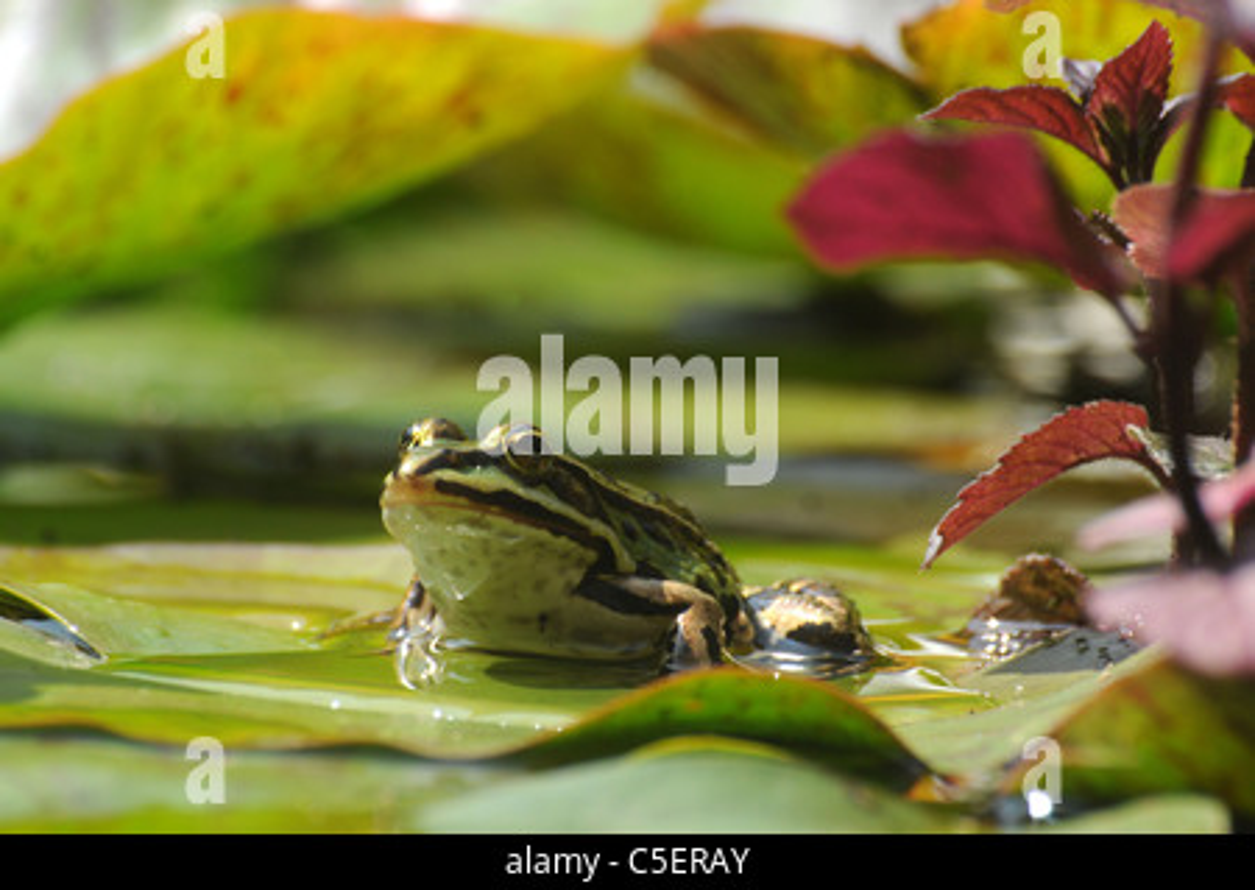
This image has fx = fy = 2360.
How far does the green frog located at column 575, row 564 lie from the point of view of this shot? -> ~29.7 cm
